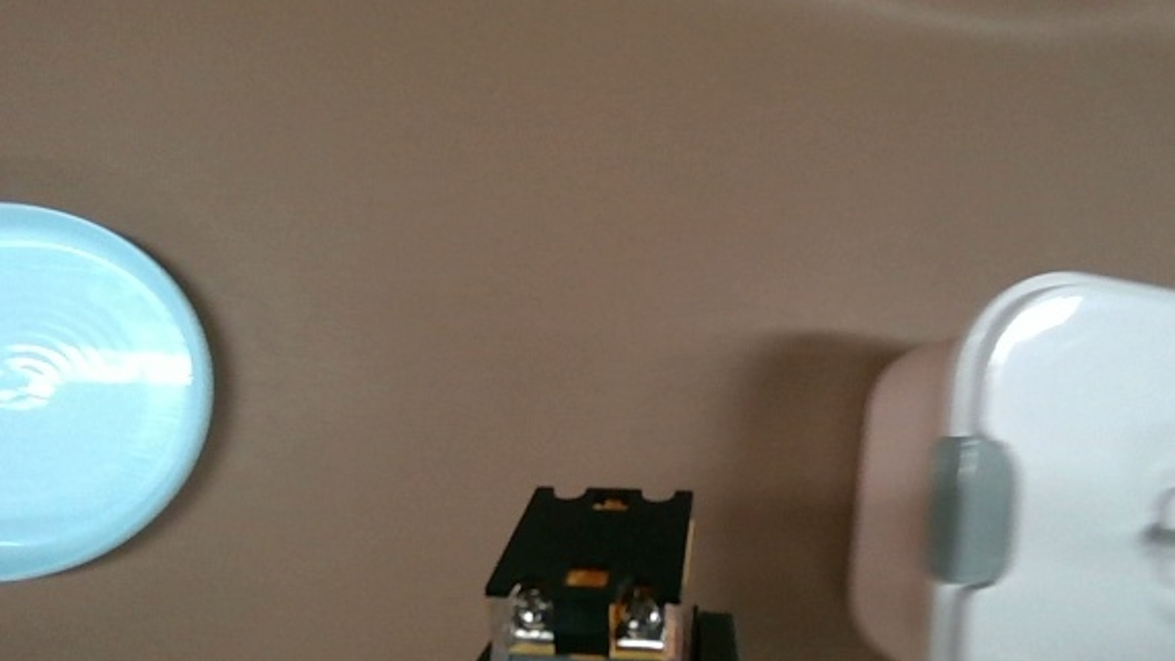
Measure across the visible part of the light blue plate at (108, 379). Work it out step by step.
Real size ≈ 16.2 cm
Edges: (105, 231), (105, 550)
Size in the image = 550 − 231 = 319 px
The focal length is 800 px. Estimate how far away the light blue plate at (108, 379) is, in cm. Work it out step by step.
Distance = focal length × real size / size in the image = 800 × 16.2 / 319 = 40.6 cm
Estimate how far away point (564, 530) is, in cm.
13.3
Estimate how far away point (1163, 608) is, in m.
0.376
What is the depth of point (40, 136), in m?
0.412
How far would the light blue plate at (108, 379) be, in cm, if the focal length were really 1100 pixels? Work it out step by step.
Distance = focal length × real size / size in the image = 1100 × 16.2 / 319 = 55.9 cm
